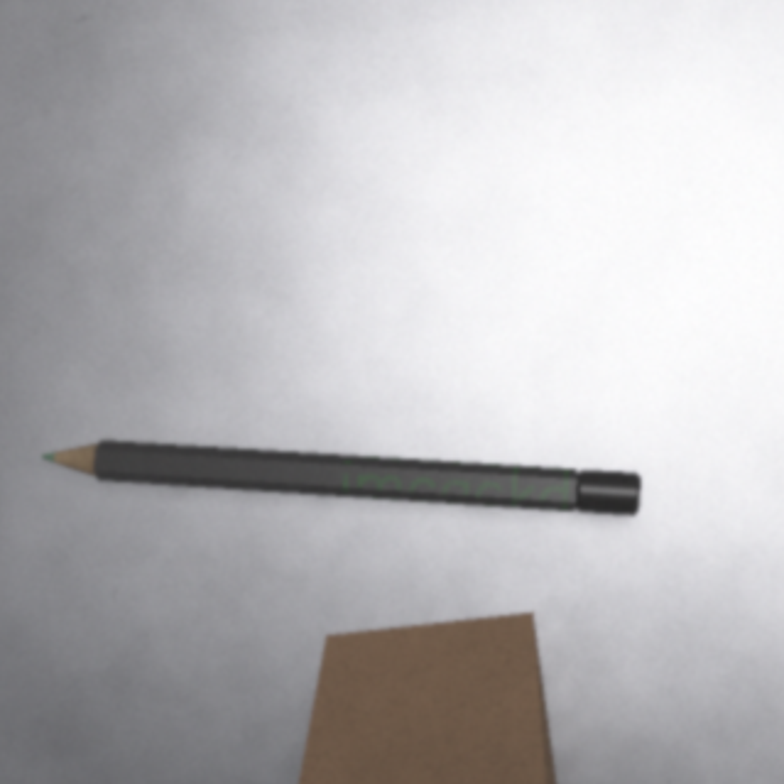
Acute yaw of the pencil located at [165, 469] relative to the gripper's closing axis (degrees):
3 degrees
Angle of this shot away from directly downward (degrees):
7 degrees
